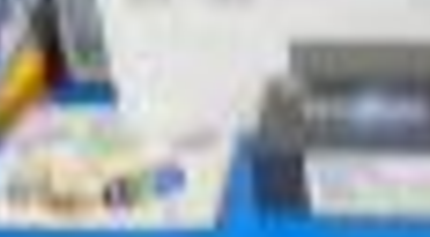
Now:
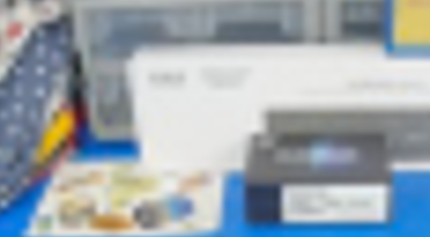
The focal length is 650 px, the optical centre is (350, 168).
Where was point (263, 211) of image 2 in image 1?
[278, 193]
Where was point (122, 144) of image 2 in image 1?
[101, 87]
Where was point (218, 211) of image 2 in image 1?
[217, 189]
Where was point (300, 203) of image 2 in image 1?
[335, 183]
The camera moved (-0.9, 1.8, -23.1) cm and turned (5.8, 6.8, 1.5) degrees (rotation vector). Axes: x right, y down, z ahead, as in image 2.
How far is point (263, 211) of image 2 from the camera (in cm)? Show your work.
In image 1: (278, 193)
Lens distortion: small
Without the rotation = (278, 193) rotated by (-5.8, -6.8, -1.5) degrees = (199, 264)
Parallax in x = 199 - 263 = -64 px
Pixels from centre = 199 - 350 = -151 px
Depth = (focal length · move right - pixels from centre · move ahead) / parallax = (650 · (-0.9) - (-151) · (-23.1)) / (-64) = (-585 - 3488.1) / (-64) = -4073.1 / (-64) = 63.6 cm
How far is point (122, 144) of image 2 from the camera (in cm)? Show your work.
In image 1: (101, 87)
Lens distortion: too large to triangulate
Depth by eye ≈ 79.3 cm
